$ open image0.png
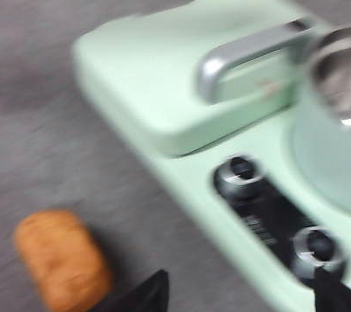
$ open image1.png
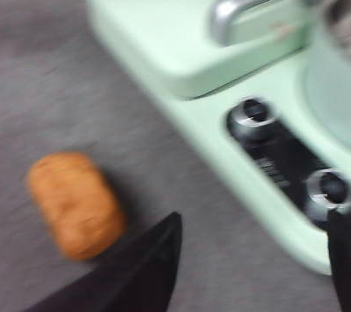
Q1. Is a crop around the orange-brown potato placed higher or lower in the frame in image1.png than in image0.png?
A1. higher

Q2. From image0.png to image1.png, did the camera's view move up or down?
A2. down

